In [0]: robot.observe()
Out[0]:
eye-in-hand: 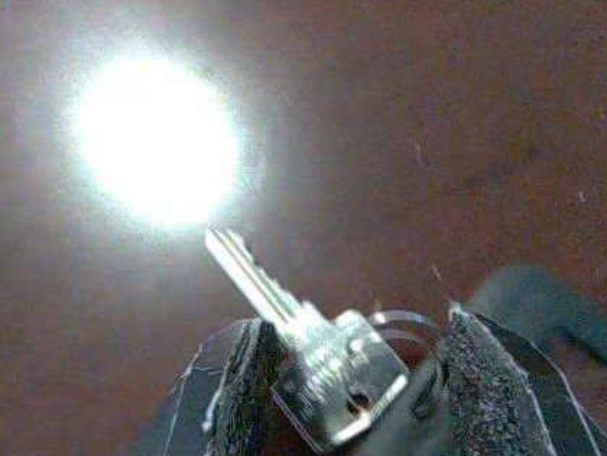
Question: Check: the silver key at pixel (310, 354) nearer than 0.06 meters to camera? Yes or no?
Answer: no

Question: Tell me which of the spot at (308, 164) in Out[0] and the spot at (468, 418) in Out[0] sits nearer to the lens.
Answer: the spot at (468, 418) in Out[0]

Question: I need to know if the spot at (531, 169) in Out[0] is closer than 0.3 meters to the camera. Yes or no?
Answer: yes

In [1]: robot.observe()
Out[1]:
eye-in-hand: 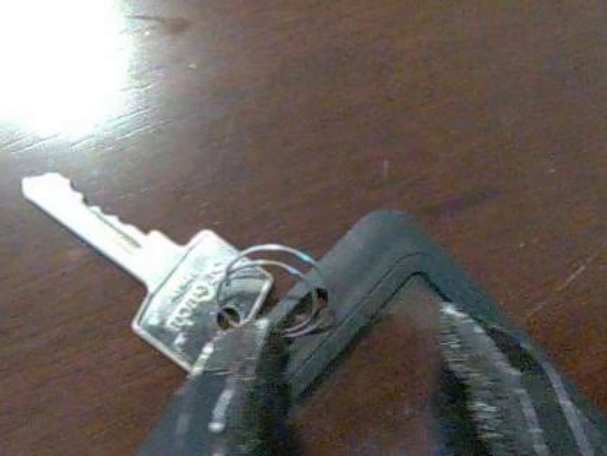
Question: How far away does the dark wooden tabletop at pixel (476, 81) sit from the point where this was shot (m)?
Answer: 0.142 meters

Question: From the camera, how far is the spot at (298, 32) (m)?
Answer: 0.136 meters

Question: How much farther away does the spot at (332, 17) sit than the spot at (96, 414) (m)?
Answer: 0.030 meters

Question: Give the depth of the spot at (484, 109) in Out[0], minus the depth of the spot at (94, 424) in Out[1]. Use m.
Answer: 0.035 meters

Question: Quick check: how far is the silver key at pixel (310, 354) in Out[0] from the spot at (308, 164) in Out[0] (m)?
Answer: 0.046 meters

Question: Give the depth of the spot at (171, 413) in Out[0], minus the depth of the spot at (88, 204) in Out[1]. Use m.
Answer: -0.038 meters

